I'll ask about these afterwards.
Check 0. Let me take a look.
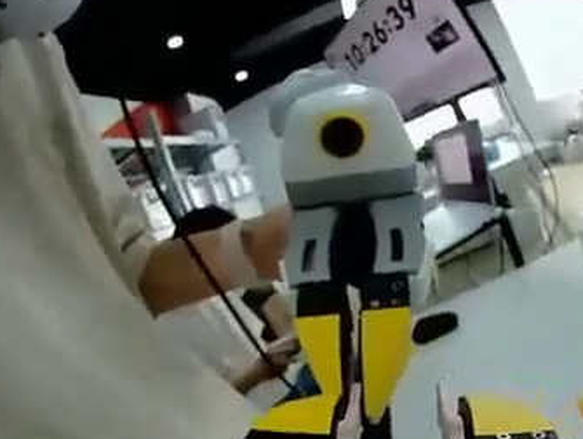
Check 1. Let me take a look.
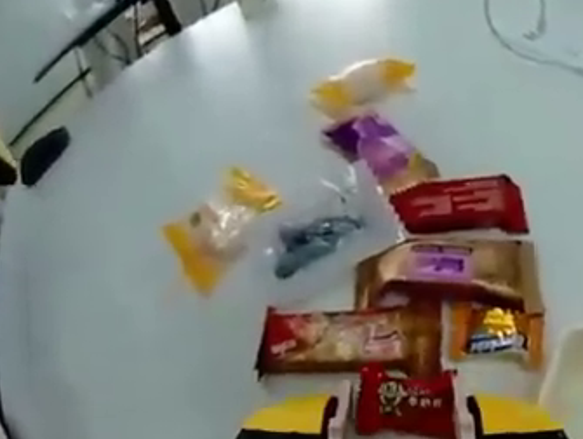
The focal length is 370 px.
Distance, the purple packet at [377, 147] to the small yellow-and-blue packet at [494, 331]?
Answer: ~118mm
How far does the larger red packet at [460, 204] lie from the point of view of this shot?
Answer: ~170mm
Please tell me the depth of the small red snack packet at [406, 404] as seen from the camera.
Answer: ~126mm
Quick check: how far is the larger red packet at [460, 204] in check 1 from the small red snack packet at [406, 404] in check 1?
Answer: ~101mm
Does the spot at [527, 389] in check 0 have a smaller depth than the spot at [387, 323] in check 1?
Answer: No
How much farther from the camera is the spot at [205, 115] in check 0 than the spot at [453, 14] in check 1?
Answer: 2941mm
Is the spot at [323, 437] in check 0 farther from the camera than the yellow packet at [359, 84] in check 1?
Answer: No
